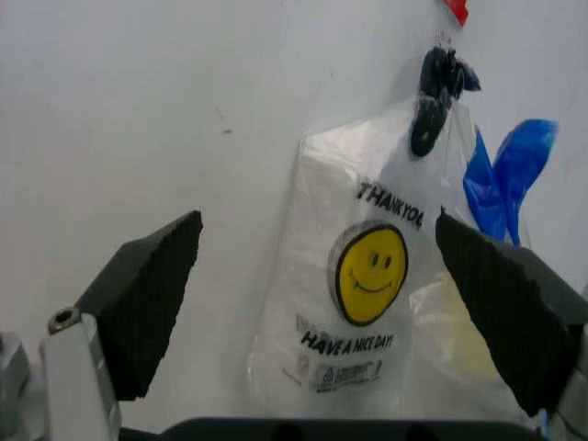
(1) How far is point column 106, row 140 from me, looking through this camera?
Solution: Roughly 36.0 centimeters from the viewpoint.
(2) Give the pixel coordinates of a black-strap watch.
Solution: There isn't a black-strap watch in this view.
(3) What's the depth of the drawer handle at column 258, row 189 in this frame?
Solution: The camera can't see the drawer handle from here.
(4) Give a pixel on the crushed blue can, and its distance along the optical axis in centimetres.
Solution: This photo doesn't show any crushed blue can.
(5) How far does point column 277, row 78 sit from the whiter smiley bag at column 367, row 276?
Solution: I get 22.9 centimeters.
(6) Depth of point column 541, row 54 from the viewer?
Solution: About 44.1 centimeters.
